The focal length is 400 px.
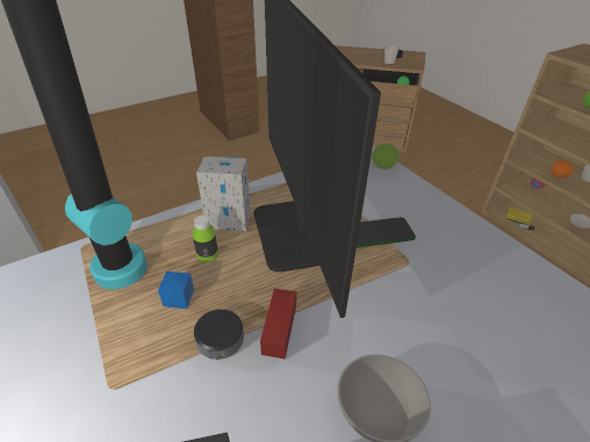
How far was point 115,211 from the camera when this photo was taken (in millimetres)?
703

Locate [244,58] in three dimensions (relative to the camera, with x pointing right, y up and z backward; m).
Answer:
(-0.312, 0.991, -2.485)

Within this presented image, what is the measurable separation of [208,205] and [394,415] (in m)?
0.548

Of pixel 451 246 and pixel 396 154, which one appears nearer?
pixel 451 246

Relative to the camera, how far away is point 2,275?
0.815 meters

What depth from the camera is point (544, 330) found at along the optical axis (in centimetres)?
74.4

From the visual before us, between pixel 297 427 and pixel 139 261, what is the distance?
1.448 feet

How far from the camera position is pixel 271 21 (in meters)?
0.841

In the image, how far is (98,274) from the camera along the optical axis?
774 millimetres

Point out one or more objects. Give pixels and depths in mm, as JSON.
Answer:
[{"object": "box", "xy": [224, 191], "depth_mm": 860}, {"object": "monitor", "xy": [315, 147], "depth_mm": 649}, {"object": "block", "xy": [279, 324], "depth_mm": 684}]

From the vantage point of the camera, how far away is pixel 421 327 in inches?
29.18

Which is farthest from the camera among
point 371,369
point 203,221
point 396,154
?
point 396,154

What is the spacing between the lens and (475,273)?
33.30 inches

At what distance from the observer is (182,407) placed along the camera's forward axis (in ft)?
2.021

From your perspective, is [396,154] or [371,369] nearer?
[371,369]

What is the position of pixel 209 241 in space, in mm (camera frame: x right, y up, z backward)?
(-176, -43, -821)

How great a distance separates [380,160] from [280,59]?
1.375ft

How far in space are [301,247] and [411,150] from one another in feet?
6.600
